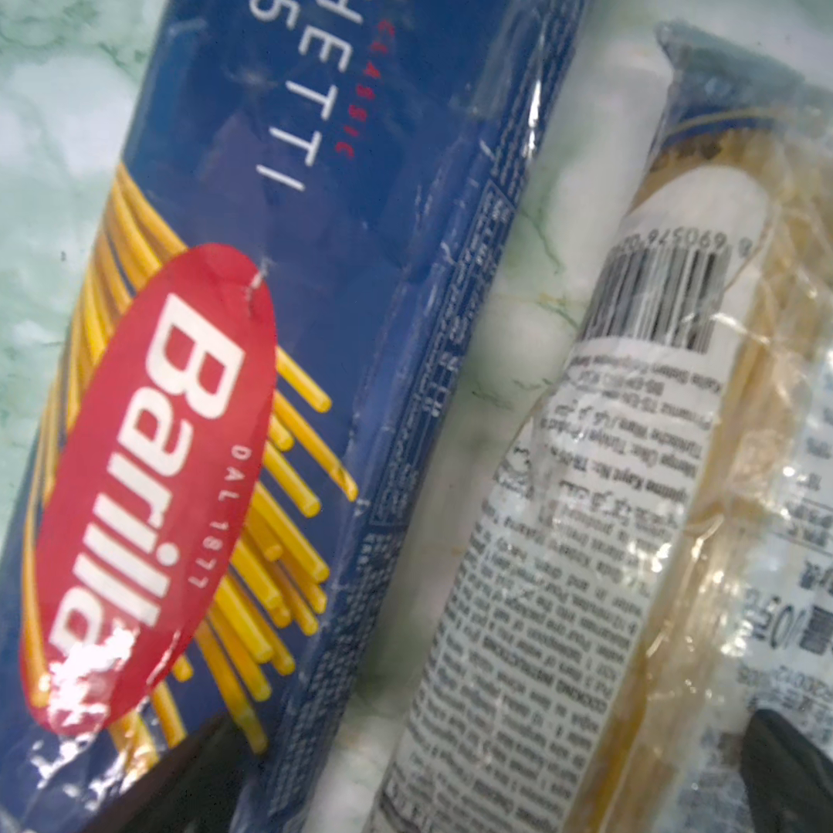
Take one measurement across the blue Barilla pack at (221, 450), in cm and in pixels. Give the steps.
Physical size ~ 6.9 cm
Edge pixels: (49, 398), (410, 508)
Apparent size = sqrt((410 - 49)**2 + (508 - 398)**2) = 377 px
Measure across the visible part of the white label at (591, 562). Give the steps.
Physical size ~ 3.3 cm
Edge pixels: (479, 521), (656, 587)
Apparent size = sqrt((656 - 479)**2 + (587 - 521)**2) = 189 px
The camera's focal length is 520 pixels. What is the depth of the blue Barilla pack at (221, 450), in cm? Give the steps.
Depth = focal length * physical size / apparent size = 520 * 6.9 / 377 = 9.5 cm
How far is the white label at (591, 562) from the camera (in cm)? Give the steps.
Depth = focal length * physical size / apparent size = 520 * 3.3 / 189 = 9.1 cm
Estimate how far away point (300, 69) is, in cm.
9.2
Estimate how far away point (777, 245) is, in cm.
9.0
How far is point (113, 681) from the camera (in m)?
0.090
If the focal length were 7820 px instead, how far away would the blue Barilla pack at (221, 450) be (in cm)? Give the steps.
Depth = focal length * physical size / apparent size = 7820 * 6.9 / 377 = 143.1 cm
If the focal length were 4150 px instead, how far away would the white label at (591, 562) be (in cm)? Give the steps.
Depth = focal length * physical size / apparent size = 4150 * 3.3 / 189 = 72.5 cm
